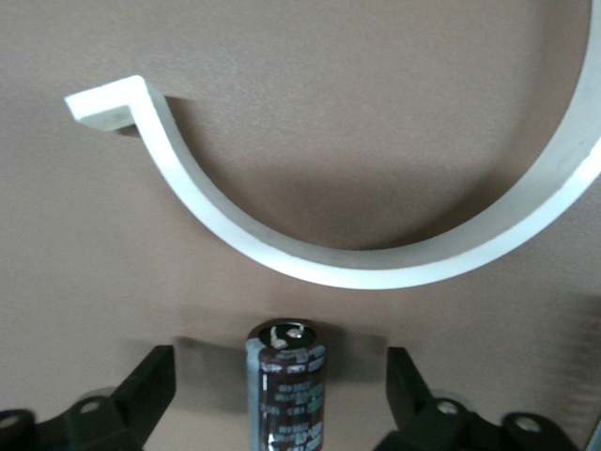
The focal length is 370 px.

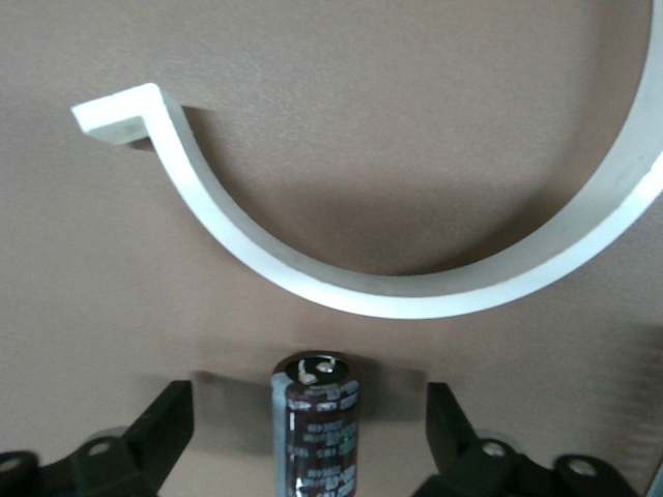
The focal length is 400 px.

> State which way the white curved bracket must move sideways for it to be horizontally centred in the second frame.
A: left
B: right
A
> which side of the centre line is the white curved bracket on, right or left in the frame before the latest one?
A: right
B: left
A
